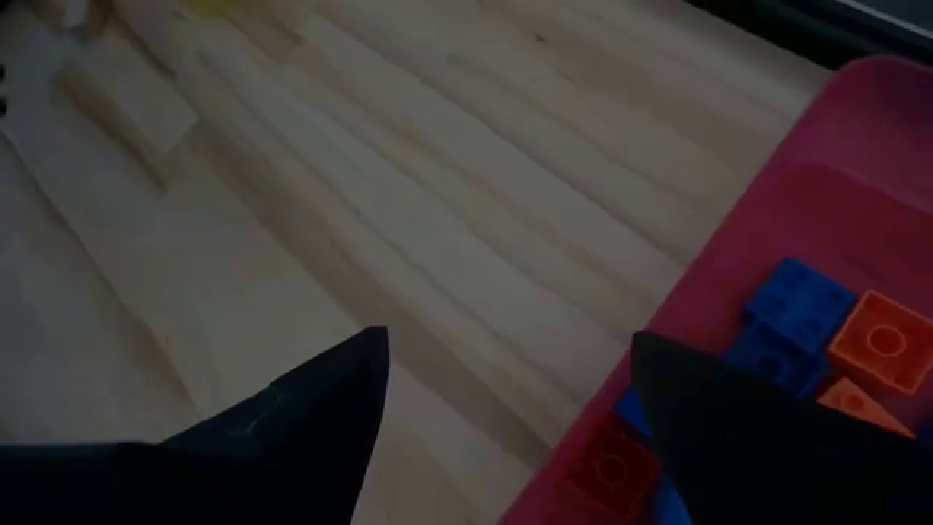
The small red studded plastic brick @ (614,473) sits 14 cm from the gripper's fingertips.
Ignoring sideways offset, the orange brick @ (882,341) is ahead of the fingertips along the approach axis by 8 cm.
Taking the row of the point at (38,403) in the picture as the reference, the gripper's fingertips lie above it.
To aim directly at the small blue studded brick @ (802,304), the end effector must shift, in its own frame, down.
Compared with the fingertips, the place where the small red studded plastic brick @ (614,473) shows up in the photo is lower.
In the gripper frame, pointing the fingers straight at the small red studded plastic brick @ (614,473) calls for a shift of 5 cm right and 11 cm down.
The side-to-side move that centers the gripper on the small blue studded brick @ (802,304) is 14 cm right.
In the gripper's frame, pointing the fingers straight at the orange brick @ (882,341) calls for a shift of 16 cm right and 4 cm down.
